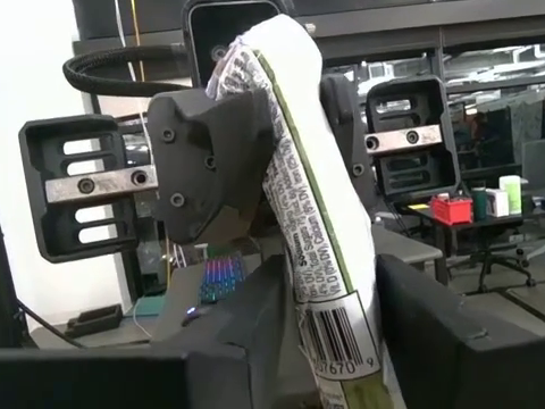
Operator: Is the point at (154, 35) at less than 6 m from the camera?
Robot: Yes
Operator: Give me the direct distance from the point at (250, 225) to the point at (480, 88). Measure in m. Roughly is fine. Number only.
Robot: 4.1
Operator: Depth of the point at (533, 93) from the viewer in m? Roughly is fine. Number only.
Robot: 3.5
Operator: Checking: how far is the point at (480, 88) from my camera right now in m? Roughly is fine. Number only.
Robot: 3.5
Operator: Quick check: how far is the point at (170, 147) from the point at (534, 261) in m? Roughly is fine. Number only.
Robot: 4.2
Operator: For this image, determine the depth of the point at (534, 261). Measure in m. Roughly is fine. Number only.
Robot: 3.4
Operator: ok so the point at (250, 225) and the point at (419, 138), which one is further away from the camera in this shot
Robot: point at (419, 138)
